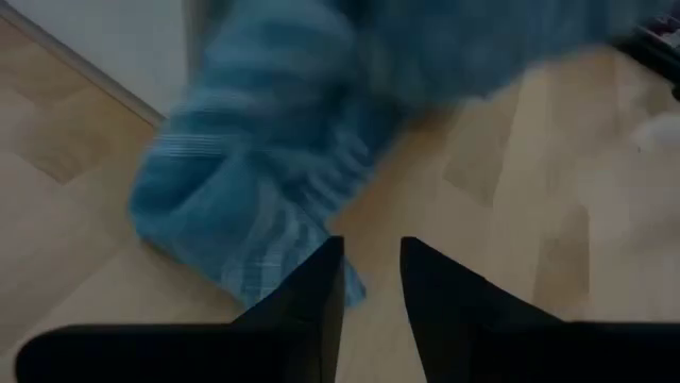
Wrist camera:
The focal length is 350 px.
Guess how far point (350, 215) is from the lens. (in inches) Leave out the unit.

8.3

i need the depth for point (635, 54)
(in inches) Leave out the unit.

19.9

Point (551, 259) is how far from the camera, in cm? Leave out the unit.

24.6

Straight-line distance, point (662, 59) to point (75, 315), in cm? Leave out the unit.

71.6

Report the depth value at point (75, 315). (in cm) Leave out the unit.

14.1

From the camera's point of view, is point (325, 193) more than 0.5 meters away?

no

